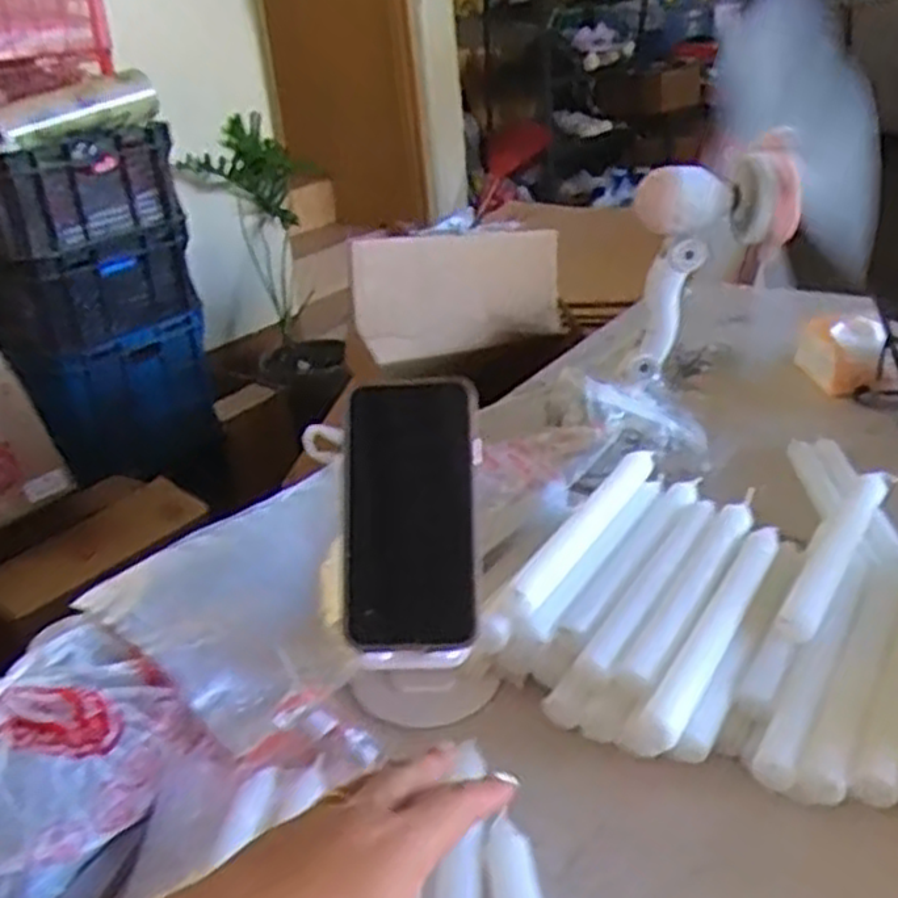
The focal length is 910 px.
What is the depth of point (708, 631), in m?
0.52
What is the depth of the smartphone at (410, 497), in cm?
52.8
